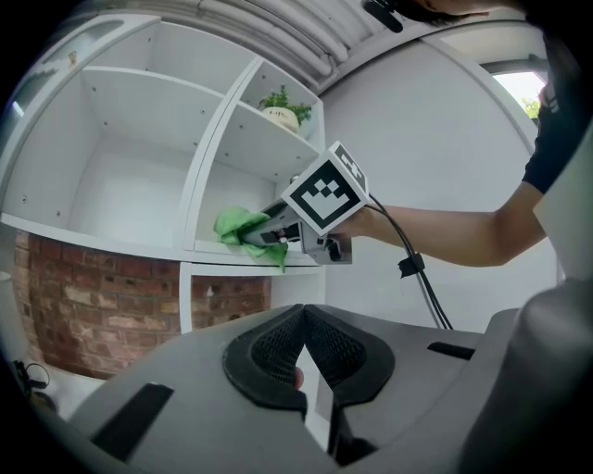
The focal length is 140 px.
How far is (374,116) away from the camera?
599 millimetres

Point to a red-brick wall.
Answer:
(92,296)

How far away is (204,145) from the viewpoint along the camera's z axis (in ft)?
0.593

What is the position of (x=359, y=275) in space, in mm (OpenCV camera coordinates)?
(275, 182, 596)

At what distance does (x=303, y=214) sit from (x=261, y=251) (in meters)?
0.110

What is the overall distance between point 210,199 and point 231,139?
19.0 centimetres

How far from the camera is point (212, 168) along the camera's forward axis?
1.282 ft

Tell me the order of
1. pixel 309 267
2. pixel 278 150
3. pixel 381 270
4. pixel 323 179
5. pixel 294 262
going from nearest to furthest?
1. pixel 323 179
2. pixel 294 262
3. pixel 309 267
4. pixel 278 150
5. pixel 381 270

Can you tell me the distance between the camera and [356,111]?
0.689 m

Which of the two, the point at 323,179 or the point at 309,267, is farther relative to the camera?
the point at 309,267

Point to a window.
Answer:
[523, 88]

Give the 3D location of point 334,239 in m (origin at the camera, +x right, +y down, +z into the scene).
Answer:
(0.051, 0.005, 0.204)

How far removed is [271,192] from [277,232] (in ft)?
1.320

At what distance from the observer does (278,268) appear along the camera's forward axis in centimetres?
26.0

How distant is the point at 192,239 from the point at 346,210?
203mm

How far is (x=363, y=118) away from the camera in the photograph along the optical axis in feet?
2.138

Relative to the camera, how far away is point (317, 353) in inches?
3.29

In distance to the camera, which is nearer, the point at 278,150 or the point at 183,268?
the point at 183,268

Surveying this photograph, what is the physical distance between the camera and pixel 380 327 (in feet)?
0.212
